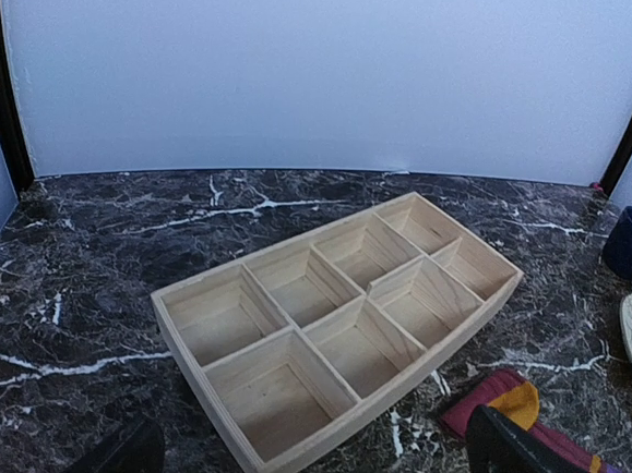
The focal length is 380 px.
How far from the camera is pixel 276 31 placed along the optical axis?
427 millimetres

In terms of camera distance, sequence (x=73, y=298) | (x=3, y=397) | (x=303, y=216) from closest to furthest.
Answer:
(x=3, y=397)
(x=73, y=298)
(x=303, y=216)

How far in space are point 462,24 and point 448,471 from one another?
21.39 inches

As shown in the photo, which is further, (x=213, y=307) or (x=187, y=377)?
(x=213, y=307)

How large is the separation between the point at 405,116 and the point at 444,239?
0.753 feet

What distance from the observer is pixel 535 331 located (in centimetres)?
34.9

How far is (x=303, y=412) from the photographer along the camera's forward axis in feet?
0.854

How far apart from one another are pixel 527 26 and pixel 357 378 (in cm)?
56.9

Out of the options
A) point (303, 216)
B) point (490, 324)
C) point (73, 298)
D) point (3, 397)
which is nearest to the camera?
point (3, 397)

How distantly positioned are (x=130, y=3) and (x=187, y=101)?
0.516 feet

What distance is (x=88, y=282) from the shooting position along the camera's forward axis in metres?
0.325

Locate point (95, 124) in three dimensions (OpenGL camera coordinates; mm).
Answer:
(-311, 159, -452)

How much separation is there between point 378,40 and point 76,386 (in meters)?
0.521

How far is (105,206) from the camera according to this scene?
1.378 ft

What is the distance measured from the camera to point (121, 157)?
1.618 ft

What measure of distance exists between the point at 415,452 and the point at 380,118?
0.448m

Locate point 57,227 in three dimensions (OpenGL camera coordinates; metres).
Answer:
(-0.312, 0.012, -0.379)

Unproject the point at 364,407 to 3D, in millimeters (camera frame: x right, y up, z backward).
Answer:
(31, -107, -218)

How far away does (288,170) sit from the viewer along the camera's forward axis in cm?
53.5

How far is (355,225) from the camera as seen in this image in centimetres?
37.9

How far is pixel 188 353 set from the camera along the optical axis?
23.0 centimetres

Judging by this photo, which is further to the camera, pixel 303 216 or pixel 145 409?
pixel 303 216
